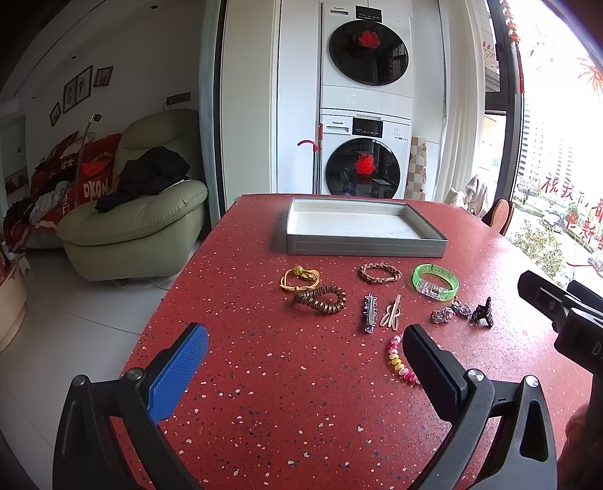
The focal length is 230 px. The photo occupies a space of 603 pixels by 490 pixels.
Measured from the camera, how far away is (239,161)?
109.3 centimetres

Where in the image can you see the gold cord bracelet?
(299, 278)

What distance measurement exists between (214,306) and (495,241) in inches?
25.63

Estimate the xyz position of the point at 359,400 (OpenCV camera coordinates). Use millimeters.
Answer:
(48, 123, 170)

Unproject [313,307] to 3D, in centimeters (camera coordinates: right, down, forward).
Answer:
(1.1, 5.5, 25.6)

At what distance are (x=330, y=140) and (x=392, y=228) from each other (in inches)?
40.73

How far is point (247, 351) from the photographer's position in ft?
0.710

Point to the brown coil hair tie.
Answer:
[320, 298]

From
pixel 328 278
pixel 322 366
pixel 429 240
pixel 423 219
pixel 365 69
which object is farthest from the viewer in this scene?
pixel 365 69

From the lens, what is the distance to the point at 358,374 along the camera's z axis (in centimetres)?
19.4

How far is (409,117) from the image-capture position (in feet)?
3.844

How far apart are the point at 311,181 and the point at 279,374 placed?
139.7 cm

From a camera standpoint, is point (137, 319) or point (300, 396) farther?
point (137, 319)

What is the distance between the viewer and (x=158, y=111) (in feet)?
4.947

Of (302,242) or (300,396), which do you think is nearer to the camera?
(300,396)

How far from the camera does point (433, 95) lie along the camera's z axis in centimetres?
119.5

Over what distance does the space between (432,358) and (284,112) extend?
4.867 feet

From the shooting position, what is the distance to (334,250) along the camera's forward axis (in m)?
0.373

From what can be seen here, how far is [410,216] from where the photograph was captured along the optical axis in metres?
0.516
